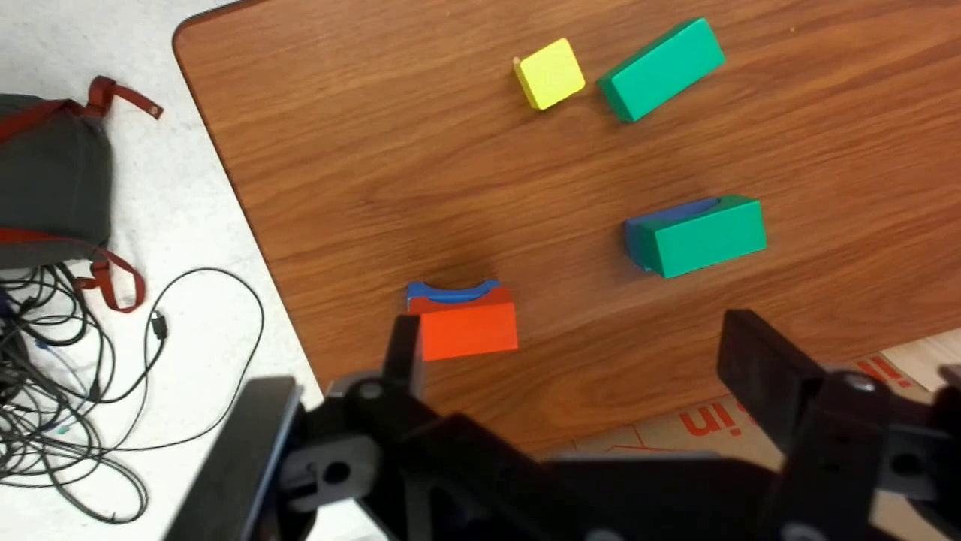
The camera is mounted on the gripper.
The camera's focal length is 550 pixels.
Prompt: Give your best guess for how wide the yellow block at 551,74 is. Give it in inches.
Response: 1.3 inches

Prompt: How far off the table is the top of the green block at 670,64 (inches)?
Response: 1.2 inches

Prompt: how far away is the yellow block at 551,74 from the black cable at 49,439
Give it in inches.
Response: 58.6 inches

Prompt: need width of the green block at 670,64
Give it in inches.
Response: 1.3 inches

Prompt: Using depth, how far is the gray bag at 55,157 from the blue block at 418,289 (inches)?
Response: 37.7 inches

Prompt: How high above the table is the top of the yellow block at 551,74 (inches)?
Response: 1.2 inches

